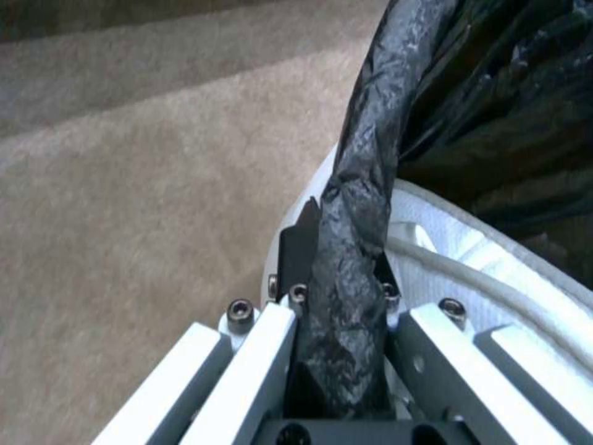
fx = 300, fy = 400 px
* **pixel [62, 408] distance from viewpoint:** 32.4 centimetres
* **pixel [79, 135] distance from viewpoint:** 43.1 centimetres
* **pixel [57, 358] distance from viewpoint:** 33.7 centimetres
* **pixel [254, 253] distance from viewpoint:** 46.2 centimetres
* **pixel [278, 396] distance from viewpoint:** 8.3 centimetres
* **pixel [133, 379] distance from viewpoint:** 35.4 centimetres
